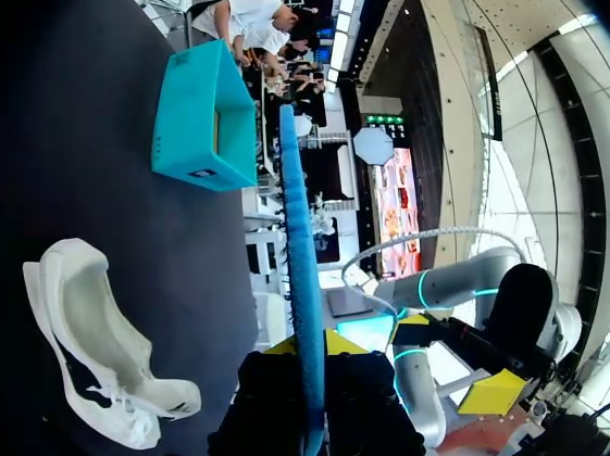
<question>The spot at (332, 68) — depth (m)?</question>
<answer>6.413 m.</answer>
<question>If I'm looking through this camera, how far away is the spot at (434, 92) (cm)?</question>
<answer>474.2 cm.</answer>
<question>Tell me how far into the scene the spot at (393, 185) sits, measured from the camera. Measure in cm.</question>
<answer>646.6 cm.</answer>
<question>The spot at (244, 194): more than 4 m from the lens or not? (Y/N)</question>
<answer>N.</answer>
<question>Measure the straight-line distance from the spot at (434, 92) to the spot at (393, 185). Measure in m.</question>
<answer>3.110 m.</answer>
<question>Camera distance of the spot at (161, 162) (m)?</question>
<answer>0.364 m.</answer>
